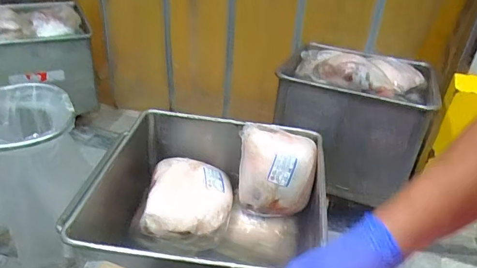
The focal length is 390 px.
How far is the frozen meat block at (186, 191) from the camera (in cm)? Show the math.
Opposite edges: (146, 199), (233, 199)
Physical size ≈ 29.8 cm
Size in pixels = 233 − 146 = 87 px
Distance = focal length × physical size ÷ size in pixels = 390 × 29.8 ÷ 87 = 133.6 cm
